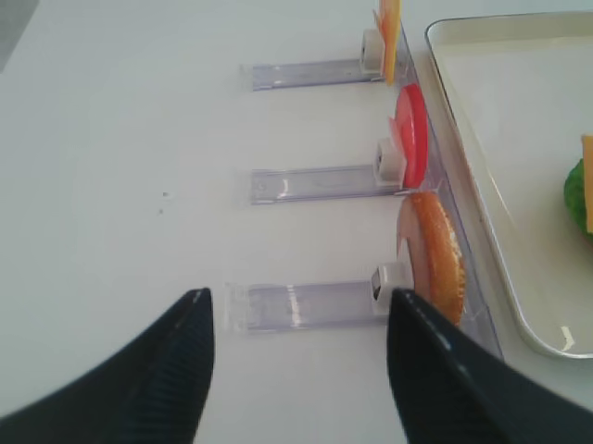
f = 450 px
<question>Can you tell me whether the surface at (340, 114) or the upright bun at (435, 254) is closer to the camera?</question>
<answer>the upright bun at (435, 254)</answer>
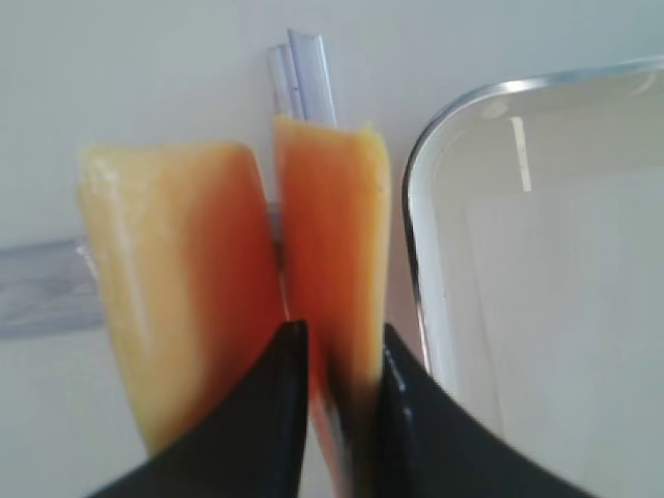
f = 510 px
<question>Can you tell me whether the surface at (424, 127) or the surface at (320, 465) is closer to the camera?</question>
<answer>the surface at (424, 127)</answer>
